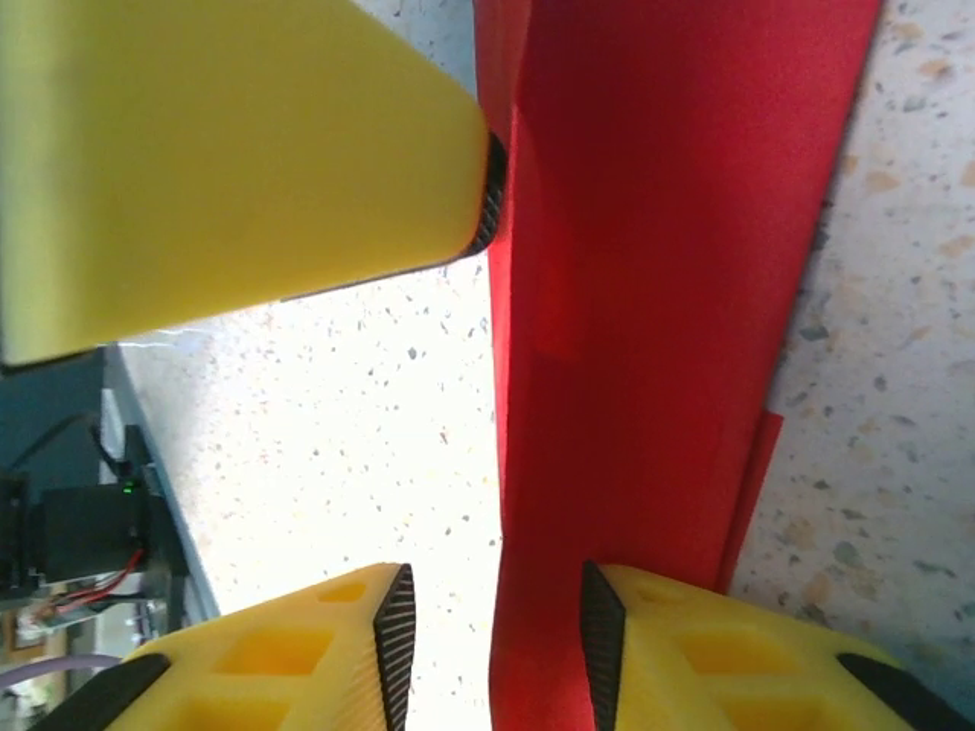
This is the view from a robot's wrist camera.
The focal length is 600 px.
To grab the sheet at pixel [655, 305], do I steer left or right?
right
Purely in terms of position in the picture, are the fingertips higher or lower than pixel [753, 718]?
higher
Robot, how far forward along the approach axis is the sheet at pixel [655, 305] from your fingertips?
approx. 0.7 in
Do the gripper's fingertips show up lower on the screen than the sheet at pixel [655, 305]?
yes
